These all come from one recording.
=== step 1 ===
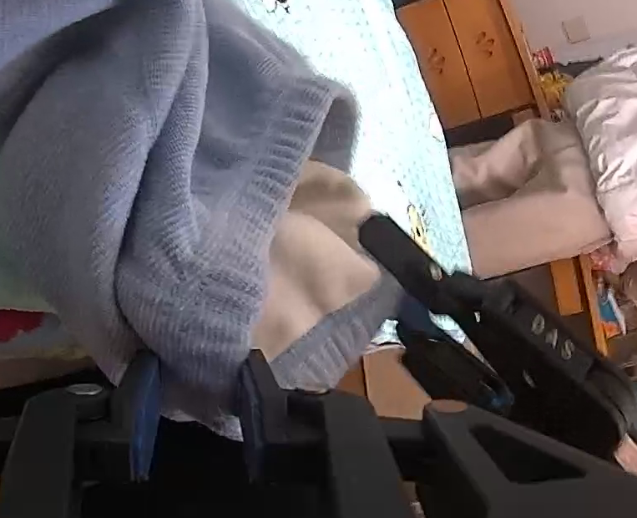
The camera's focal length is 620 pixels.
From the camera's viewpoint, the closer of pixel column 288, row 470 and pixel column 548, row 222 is pixel column 288, row 470.
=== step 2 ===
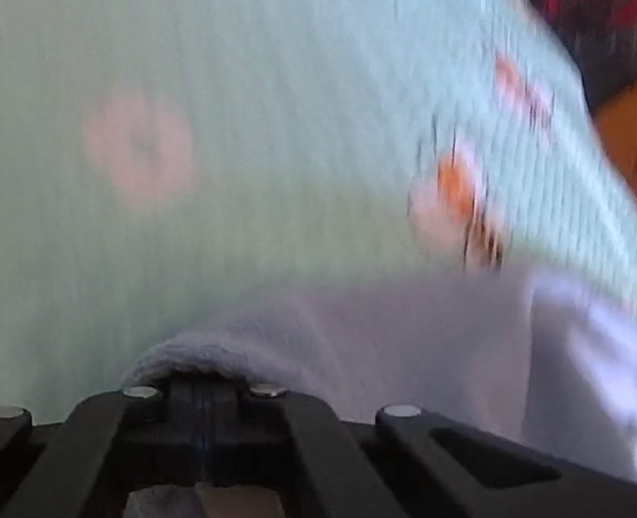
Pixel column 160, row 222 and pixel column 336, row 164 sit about 0.4 ft from each other.
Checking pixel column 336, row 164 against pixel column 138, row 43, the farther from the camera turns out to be pixel column 336, row 164.
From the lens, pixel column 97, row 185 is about 0.6 ft away.
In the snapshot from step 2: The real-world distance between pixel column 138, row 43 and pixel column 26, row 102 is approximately 0.2 ft.
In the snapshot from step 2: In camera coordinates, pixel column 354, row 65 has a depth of 1.2 ft.
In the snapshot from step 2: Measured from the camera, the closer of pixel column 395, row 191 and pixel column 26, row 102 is pixel column 26, row 102.
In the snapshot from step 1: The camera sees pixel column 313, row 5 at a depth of 2.1 ft.
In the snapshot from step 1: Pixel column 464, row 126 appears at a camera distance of 5.3 ft.
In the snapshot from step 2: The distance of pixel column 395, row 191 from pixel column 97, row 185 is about 0.6 ft.
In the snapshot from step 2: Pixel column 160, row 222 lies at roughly 0.7 ft from the camera.
